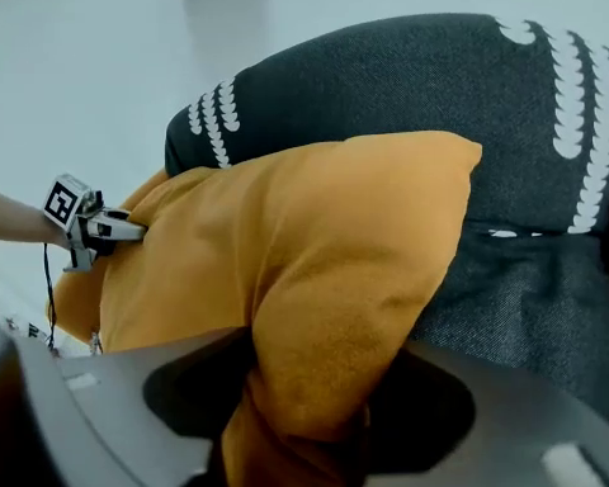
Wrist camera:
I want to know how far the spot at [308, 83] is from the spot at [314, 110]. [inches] About 1.7 in apart.
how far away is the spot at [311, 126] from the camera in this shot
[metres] Depth: 0.263 m.
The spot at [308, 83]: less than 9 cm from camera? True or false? False
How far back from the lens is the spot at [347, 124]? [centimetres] About 23.7 cm from the camera.
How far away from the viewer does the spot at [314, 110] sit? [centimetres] Depth: 24.8 cm.
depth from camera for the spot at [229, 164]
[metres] Depth: 0.391 m.
